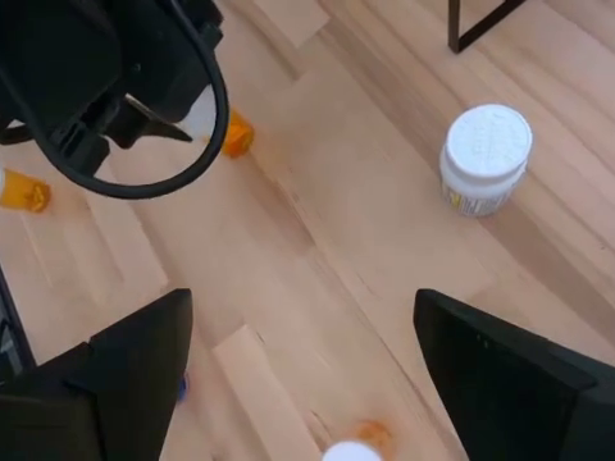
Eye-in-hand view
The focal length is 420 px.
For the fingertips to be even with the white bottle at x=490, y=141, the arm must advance 6 in.
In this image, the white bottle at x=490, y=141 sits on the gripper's right.
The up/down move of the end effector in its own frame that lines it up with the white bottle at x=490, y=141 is 1 in up.
